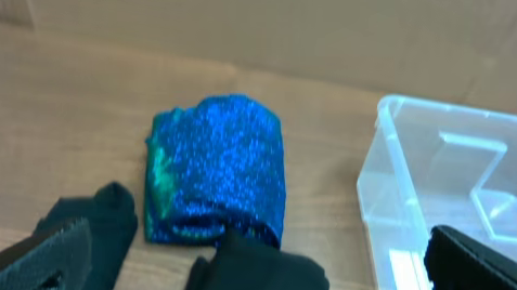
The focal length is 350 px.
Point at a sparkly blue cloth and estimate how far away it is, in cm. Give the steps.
Pixel: (216, 155)
Edges: (147, 167), (283, 172)
Size in pixels = √((283 - 147)² + (172 - 167)²) = 136 px
Real size ≈ 15.8 cm
Depth = focal length · real size / size in pixels = 350 · 15.8 / 136 = 40.7 cm
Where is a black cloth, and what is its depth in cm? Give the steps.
Pixel: (254, 276)
Edges: (192, 268), (322, 268)
Size in pixels = 322 - 192 = 130 px
Real size ≈ 13.0 cm
Depth = focal length · real size / size in pixels = 350 · 13.0 / 130 = 35.0 cm
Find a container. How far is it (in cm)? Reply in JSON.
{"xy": [488, 172], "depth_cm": 46.6}
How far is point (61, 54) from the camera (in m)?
0.602
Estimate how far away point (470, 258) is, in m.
0.075
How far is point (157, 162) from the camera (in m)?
0.390
